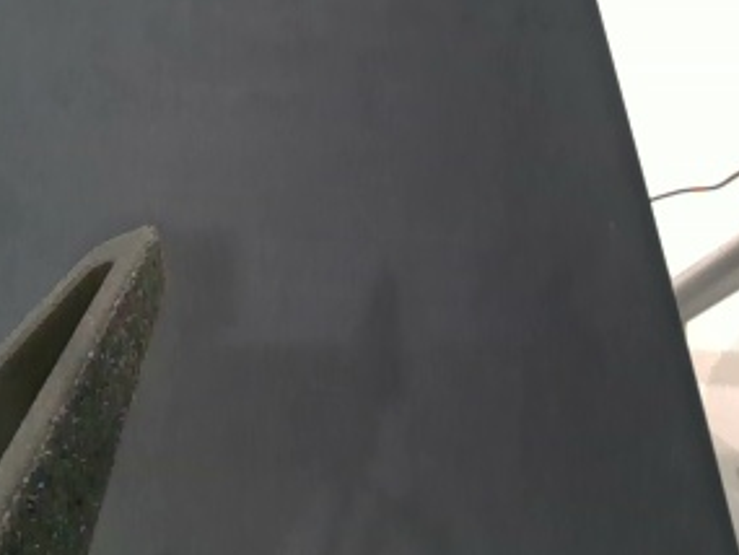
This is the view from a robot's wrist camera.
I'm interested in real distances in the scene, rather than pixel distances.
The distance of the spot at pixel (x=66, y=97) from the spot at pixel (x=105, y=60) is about 27 millimetres.
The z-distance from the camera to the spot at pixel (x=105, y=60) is 397 millimetres.
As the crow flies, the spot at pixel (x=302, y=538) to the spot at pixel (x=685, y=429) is 198 millimetres.
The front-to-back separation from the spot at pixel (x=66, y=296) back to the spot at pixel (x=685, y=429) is 305 millimetres.
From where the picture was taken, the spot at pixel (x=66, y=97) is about 384 millimetres away.
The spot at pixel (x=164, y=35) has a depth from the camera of 412 millimetres.
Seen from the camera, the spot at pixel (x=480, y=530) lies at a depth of 360 millimetres.
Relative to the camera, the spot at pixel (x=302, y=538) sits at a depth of 339 millimetres.
